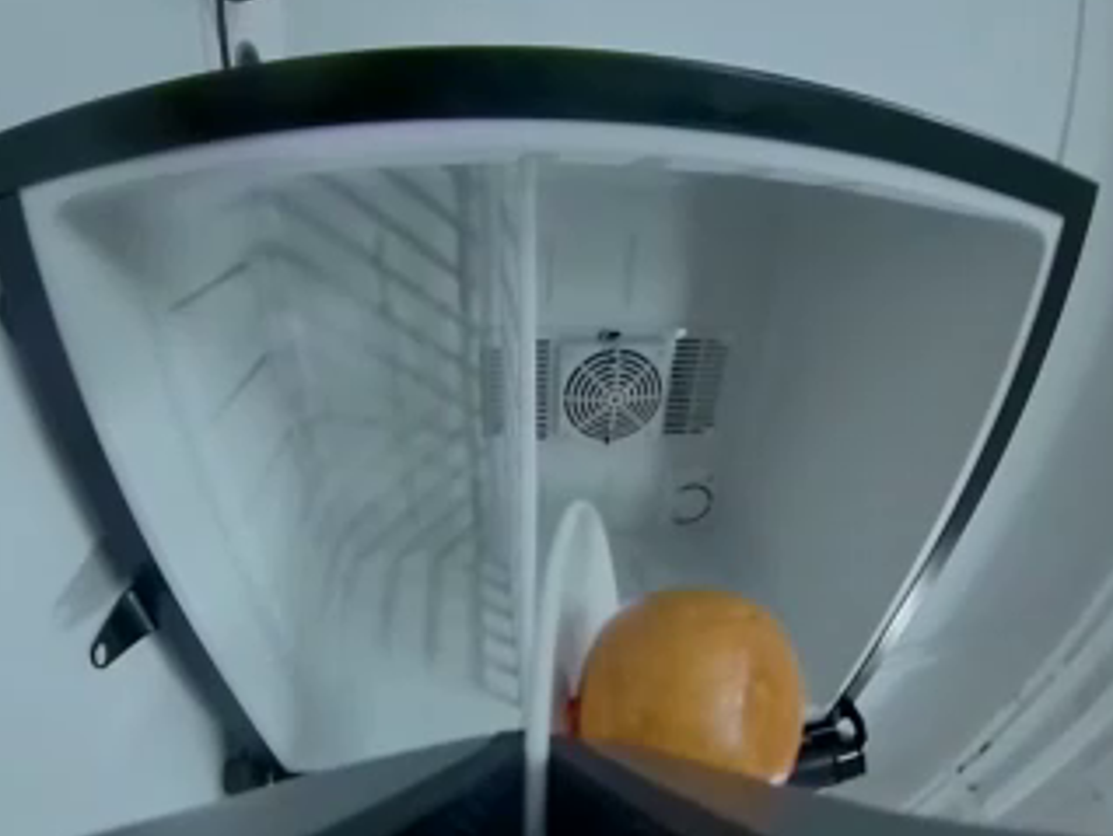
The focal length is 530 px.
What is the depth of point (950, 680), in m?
1.666
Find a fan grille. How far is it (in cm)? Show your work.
Position in the image: (610, 397)
Endpoints: (565, 395), (663, 395)
Size in pixels = 663 - 565 = 98 px
Actual size ≈ 8.1 cm
Distance from the camera = focal length × actual size / size in pixels = 530 × 8.1 / 98 = 43.8 cm
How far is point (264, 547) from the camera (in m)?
0.319
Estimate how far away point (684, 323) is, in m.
0.400
